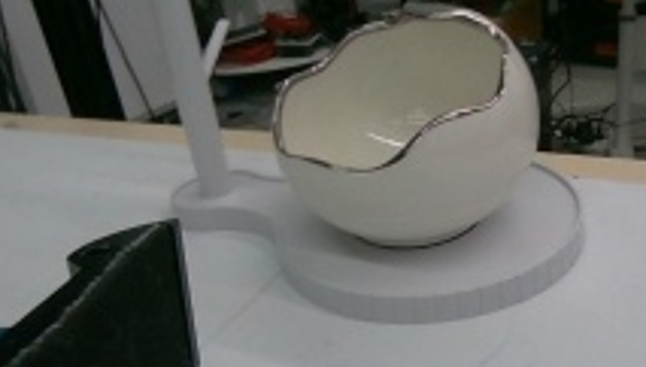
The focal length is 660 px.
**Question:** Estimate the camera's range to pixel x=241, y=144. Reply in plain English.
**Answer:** The photo places pixel x=241, y=144 at a depth of 57.7 cm.

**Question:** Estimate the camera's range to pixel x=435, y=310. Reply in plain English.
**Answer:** The photo places pixel x=435, y=310 at a depth of 29.2 cm.

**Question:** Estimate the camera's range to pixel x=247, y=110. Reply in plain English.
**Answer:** The photo places pixel x=247, y=110 at a depth of 273.0 cm.

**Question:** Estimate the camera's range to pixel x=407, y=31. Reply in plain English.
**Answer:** The photo places pixel x=407, y=31 at a depth of 35.6 cm.

